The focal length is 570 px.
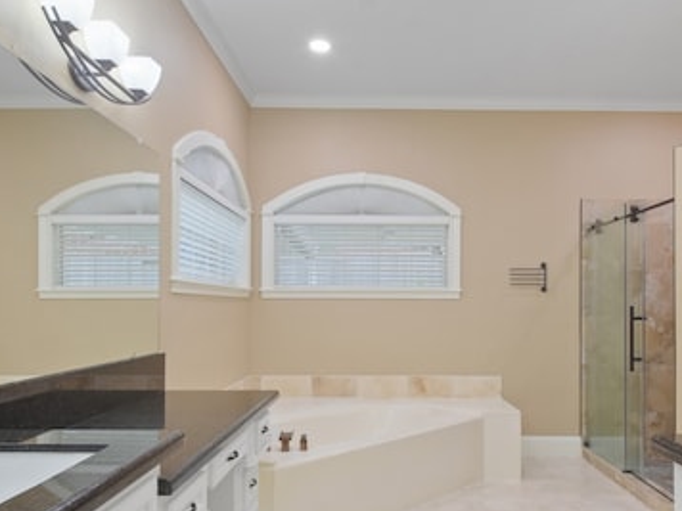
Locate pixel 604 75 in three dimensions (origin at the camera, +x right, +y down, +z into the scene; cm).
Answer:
(190, -128, 414)

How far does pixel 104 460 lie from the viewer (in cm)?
120

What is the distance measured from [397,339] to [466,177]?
1.43 m

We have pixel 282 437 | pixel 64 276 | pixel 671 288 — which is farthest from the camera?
pixel 671 288

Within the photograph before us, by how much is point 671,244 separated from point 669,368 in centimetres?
91

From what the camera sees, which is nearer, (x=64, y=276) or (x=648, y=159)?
(x=64, y=276)

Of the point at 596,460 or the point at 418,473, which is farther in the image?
the point at 596,460

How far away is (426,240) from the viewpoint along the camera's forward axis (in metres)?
4.63

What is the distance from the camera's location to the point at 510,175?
4650 mm

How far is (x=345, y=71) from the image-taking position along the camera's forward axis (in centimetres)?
422

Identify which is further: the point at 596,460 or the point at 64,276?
the point at 596,460

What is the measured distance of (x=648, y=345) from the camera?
4.01 meters

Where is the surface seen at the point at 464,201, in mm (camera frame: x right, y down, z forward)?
(1008, -421, 4635)

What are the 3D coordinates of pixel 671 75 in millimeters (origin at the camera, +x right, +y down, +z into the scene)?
(2371, -1277, 4092)

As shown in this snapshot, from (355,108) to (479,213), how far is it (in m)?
1.31

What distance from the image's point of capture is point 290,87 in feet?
14.9

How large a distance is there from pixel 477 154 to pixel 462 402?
6.55ft

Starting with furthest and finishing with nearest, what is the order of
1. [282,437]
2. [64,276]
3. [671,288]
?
1. [671,288]
2. [282,437]
3. [64,276]

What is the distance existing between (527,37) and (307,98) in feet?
5.86

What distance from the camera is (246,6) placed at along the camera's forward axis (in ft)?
11.2

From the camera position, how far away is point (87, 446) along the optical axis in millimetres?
1342

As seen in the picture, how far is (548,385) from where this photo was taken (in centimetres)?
444

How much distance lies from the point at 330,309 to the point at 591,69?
2581 mm
